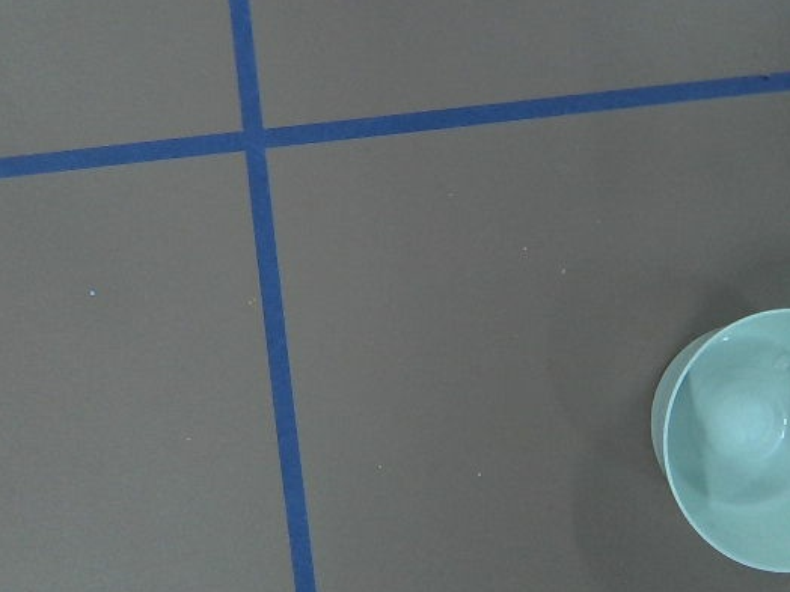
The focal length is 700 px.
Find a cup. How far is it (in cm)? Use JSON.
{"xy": [778, 410], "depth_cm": 36.4}
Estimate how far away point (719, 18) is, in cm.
36.9
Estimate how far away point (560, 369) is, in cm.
36.1
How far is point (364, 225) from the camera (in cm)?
35.6
